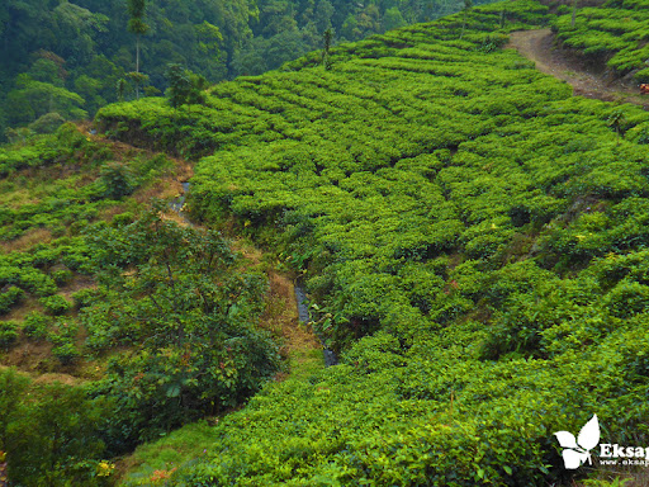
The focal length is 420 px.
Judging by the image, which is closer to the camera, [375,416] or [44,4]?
[375,416]

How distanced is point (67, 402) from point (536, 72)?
27903mm

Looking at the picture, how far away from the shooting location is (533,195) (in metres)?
13.5

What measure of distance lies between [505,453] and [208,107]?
30.4 metres

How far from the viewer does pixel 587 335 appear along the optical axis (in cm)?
651

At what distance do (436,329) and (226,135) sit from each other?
20950 millimetres

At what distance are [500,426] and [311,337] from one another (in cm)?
864

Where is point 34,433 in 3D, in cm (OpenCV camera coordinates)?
(-480, 314, 669)

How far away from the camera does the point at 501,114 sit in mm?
21047

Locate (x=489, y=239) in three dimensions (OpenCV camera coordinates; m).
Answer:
(4.75, -0.13, 12.34)

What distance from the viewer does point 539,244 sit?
10.8m

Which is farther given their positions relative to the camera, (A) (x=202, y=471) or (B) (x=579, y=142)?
(B) (x=579, y=142)

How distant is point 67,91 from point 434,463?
199 ft

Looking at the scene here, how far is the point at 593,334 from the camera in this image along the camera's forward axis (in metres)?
6.54

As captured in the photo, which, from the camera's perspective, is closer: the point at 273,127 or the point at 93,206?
the point at 93,206

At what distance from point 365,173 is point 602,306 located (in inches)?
547

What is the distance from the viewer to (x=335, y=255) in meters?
14.6

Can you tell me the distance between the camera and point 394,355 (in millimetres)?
9511

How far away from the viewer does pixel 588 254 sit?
9.47 m

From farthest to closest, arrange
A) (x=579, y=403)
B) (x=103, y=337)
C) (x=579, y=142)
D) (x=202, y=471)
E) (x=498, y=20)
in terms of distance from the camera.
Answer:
(x=498, y=20)
(x=579, y=142)
(x=103, y=337)
(x=202, y=471)
(x=579, y=403)

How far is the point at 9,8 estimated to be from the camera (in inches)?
2104

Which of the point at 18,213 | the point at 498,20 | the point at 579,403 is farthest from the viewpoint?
the point at 498,20

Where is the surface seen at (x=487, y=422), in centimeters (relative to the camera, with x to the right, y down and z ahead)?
(178, 197, 471)
